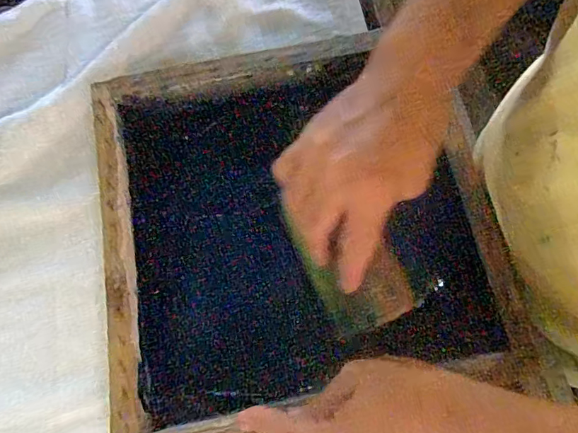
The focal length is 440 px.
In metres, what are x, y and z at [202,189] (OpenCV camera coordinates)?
(-0.081, -0.026, 0.430)

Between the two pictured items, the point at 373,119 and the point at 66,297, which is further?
the point at 66,297

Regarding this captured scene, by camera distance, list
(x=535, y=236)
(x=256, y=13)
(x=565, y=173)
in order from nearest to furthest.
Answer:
1. (x=565, y=173)
2. (x=535, y=236)
3. (x=256, y=13)

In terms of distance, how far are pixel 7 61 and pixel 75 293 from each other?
280 mm

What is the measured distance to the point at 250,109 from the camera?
1.429ft

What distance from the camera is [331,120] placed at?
0.335 m

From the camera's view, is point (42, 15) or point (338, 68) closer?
point (338, 68)

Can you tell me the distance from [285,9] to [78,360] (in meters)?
0.417

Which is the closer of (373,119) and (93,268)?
(373,119)

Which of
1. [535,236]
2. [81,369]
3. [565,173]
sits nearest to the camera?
[565,173]

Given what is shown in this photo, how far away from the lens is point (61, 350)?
0.415 m

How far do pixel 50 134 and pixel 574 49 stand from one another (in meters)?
0.467

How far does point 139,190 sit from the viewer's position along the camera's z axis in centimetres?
42.2

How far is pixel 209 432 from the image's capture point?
337mm

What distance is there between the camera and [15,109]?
48.4 cm

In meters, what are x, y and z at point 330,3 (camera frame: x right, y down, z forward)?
(0.049, -0.248, 0.508)

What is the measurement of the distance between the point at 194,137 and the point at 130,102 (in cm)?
6.6

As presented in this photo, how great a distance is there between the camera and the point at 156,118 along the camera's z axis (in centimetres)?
42.8

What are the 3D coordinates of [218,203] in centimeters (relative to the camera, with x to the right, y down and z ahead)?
(-6.6, -1.3, 42.7)

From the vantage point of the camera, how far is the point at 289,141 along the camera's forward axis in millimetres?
435

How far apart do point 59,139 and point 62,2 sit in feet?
0.617

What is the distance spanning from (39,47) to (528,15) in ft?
1.623

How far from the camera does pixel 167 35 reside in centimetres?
49.4
